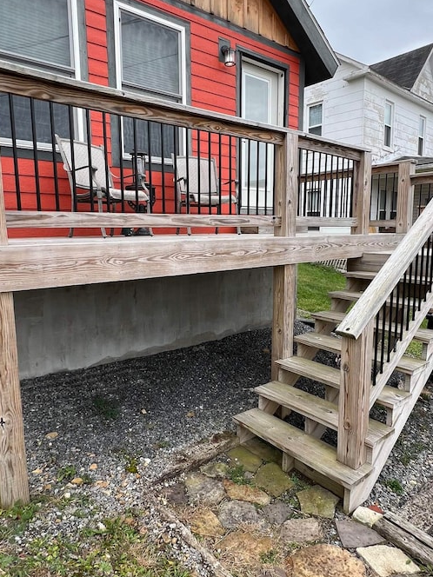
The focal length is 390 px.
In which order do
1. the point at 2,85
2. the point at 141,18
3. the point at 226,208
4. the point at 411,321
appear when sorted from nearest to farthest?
the point at 2,85
the point at 411,321
the point at 141,18
the point at 226,208

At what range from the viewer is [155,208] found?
4.56 metres

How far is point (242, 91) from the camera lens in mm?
5175

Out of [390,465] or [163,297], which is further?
[163,297]

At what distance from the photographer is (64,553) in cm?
201

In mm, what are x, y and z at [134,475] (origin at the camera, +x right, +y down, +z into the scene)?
(-552, 1256, 2687)

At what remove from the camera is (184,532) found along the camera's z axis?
2190 mm

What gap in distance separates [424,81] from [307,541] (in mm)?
15633

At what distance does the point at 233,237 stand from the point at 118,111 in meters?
1.31

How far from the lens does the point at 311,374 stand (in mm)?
3107

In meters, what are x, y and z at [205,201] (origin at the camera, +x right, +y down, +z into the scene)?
(-0.13, -1.03, 4.60)

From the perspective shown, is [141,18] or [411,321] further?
[141,18]

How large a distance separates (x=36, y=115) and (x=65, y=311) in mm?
1959

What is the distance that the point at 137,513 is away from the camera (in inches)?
91.8

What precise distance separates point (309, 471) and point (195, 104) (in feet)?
13.4

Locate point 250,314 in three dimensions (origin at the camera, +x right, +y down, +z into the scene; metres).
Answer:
(0.52, 0.38, 5.97)

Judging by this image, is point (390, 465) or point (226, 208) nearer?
point (390, 465)

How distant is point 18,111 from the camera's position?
11.8 feet

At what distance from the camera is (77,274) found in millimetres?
2319

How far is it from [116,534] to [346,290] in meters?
2.99

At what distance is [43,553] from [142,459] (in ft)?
3.11

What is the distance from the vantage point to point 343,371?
7.55 feet

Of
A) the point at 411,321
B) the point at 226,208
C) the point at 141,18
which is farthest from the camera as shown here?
the point at 226,208
